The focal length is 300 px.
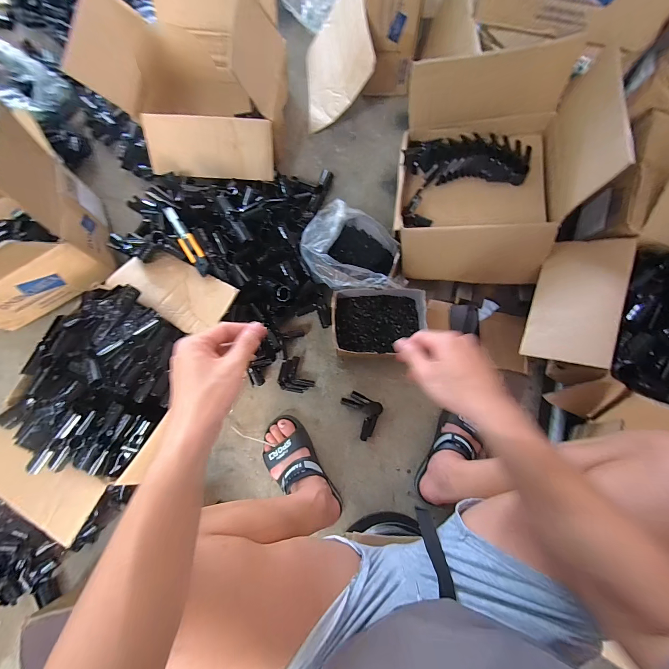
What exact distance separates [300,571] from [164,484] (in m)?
0.24

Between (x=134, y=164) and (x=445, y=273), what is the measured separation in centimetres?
90.9

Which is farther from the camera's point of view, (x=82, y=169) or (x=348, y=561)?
(x=82, y=169)

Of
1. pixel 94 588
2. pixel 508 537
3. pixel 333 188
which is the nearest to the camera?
pixel 94 588

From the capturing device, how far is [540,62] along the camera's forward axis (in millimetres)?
563

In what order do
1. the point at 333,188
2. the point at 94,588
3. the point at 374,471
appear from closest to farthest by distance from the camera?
the point at 94,588
the point at 374,471
the point at 333,188

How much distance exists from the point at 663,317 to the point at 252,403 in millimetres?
805

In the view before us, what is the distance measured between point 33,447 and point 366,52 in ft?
3.53

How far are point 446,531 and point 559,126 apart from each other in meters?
0.85

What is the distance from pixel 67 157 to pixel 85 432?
0.77 meters

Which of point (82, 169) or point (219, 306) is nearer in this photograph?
point (219, 306)

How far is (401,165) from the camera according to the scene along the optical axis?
0.71 meters

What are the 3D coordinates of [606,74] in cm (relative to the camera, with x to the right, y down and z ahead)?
(49.0, -47.0, 53.5)

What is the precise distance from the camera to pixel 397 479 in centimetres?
68.5

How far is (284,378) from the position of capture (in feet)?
2.31

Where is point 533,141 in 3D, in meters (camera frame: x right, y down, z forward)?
(0.474, -0.461, 0.706)

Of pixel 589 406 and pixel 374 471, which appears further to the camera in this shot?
pixel 374 471

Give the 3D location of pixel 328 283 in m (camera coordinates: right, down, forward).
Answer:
(-0.014, -0.119, 0.688)

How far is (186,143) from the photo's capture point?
0.73 meters

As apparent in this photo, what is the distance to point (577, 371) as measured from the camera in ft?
1.78

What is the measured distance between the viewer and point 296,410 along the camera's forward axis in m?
0.71

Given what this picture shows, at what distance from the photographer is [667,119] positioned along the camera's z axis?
2.060 ft

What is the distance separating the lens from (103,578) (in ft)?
0.72
